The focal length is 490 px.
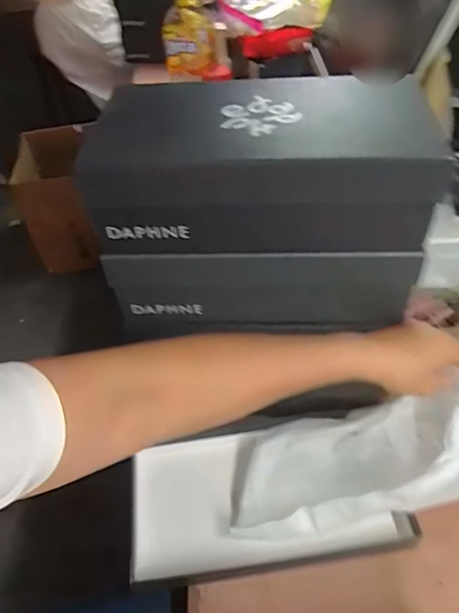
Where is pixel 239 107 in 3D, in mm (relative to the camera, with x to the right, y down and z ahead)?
(9, -178, 442)

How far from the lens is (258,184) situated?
0.397 metres

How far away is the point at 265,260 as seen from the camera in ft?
1.504

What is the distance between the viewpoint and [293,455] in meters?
0.559

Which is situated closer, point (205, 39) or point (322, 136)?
point (322, 136)

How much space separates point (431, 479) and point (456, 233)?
0.369 metres

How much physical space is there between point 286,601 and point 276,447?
15.4 cm

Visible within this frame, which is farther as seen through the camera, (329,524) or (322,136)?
(329,524)

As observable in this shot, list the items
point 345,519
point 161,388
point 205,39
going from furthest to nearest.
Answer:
point 205,39 > point 345,519 > point 161,388

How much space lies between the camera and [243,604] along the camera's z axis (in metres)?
0.504

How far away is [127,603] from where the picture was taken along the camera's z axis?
0.510m

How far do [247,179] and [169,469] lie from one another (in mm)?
342

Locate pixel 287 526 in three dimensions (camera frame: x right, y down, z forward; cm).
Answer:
(6.1, 23.2, 51.8)

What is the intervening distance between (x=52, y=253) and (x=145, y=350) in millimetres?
1635

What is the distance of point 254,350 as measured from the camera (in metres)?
0.400

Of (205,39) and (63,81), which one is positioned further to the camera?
(63,81)

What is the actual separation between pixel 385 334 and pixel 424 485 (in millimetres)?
157

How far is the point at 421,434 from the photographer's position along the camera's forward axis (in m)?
0.510

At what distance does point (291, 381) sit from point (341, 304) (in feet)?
0.387

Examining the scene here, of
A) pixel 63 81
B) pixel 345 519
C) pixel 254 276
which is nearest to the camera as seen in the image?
pixel 254 276

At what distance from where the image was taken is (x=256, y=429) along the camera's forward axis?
61.8cm

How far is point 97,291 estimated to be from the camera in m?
1.829

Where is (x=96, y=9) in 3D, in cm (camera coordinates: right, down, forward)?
(-44.9, -100.0, 165.6)
